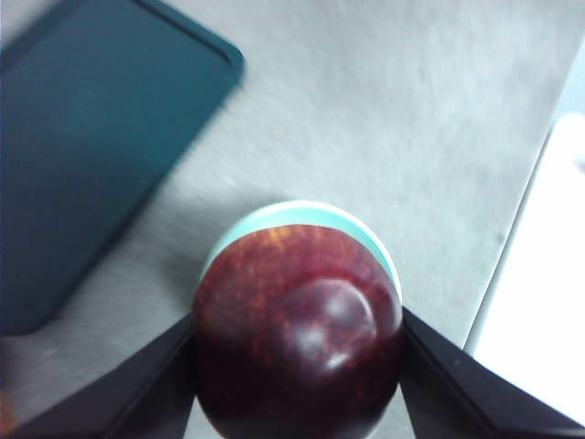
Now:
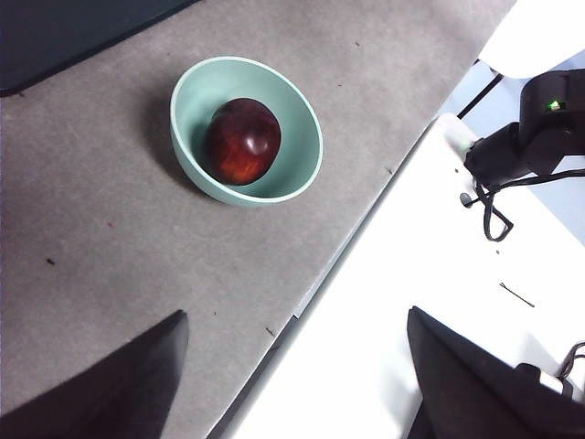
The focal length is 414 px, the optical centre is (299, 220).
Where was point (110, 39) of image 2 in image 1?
[133, 210]
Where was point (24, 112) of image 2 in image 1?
[66, 336]
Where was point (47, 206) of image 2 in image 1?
out of view
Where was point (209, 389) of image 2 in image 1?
out of view
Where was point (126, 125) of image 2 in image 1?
[171, 308]
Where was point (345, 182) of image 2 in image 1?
[442, 280]
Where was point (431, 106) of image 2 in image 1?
[541, 117]
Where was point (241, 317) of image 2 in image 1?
out of view
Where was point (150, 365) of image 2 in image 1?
on the gripper
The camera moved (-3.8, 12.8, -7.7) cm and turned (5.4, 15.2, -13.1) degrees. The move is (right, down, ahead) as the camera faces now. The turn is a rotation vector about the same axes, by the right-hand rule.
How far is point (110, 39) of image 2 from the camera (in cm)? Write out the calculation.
Match in image 1: (133, 210)
Lens distortion: small
Corrected for the turn = (133, 210) rotated by (-5.4, -15.2, 13.1) degrees = (-8, 193)
Parallax in y = 193 - 39 = 154 px
Pixels from centre = 193 - 220 = -27 px
Depth = (focal length * move down - pixels from centre * move ahead) / parallax = (414 * 12.8 - (-27) * (-7.7)) / 154 = (5299.2 - 207.9) / 154 = 5091.3 / 154 = 33.1 cm
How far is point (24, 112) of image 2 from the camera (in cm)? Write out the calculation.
Match in image 1: (66, 336)
Lens distortion: small
Corrected for the turn = (66, 336) rotated by (-5.4, -15.2, 13.1) degrees = (-153, 326)
Parallax in y = 326 - 112 = 214 px
Pixels from centre = 326 - 220 = 106 px
Depth = (focal length * move down - pixels from centre * move ahead) / parallax = (414 * 12.8 - 106 * (-7.7)) / 214 = (5299.2 - (-816.2)) / 214 = 6115.4 / 214 = 28.6 cm
